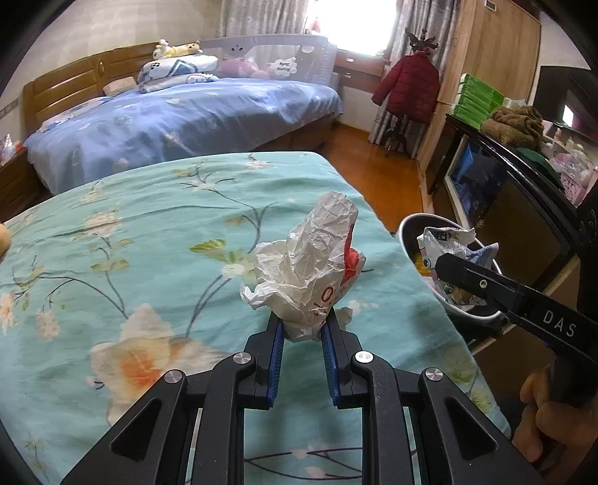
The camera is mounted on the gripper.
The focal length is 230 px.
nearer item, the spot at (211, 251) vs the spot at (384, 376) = spot at (384, 376)
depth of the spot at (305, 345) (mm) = 146
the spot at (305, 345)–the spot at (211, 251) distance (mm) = 112
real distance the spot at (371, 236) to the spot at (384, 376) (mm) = 184
